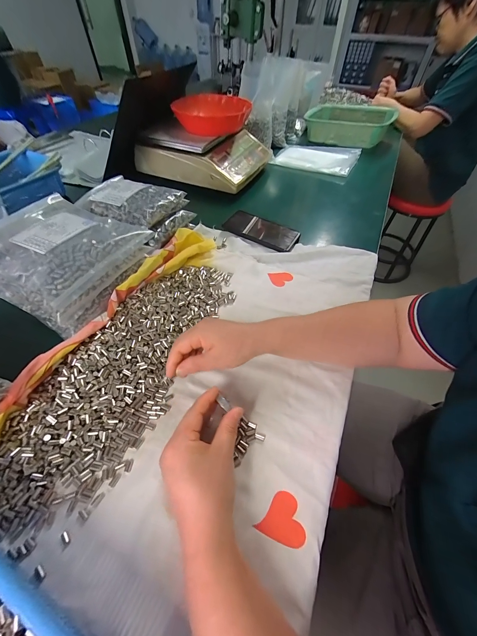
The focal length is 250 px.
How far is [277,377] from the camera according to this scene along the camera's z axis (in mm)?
341

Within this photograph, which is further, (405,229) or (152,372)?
(405,229)

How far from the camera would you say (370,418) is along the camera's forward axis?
17.74 inches

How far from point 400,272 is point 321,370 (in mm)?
1535

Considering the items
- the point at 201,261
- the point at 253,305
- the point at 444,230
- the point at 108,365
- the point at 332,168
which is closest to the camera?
the point at 108,365

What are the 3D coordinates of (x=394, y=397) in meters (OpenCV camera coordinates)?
(0.303, 0.155, 0.482)

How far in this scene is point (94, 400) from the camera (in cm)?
30.8

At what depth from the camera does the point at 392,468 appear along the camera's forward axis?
1.337 ft

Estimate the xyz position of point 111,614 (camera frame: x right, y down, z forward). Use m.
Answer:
(-0.107, 0.249, 0.209)

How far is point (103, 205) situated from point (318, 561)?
1.895ft

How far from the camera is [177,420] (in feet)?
1.012

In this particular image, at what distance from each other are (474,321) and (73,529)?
437 mm

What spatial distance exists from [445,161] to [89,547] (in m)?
1.571

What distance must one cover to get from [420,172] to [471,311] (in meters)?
1.216

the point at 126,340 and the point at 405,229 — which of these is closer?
the point at 126,340

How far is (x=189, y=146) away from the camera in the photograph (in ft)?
2.014

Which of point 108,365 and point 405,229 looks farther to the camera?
point 405,229

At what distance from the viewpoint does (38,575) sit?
0.222m

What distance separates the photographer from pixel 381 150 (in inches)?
34.69

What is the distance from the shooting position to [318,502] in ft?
0.840

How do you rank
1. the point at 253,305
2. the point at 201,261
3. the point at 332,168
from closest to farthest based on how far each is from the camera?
the point at 253,305 → the point at 201,261 → the point at 332,168

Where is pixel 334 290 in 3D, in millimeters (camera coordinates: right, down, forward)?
(175, -49, 452)

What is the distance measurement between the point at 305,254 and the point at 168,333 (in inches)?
12.23
